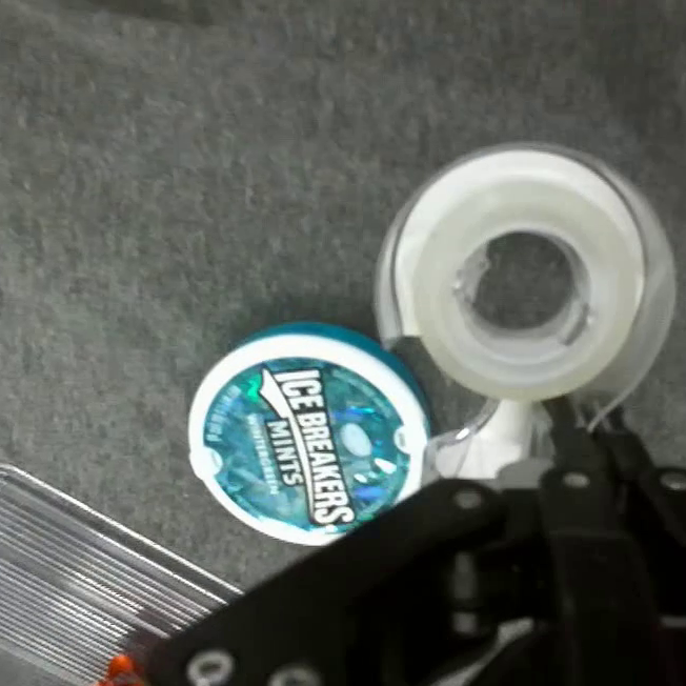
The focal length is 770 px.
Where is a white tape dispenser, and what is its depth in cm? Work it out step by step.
Position in the image: (515, 189)
Opposite edges: (477, 152), (560, 395)
Span in the image = √((560 - 477)² + (395 - 152)²) = 257 px
Real span ≈ 5.4 cm
Depth = focal length · real span / span in the image = 770 · 5.4 / 257 = 16.2 cm
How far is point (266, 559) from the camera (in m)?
0.295
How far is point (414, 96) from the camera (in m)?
0.222
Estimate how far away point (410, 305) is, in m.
0.169
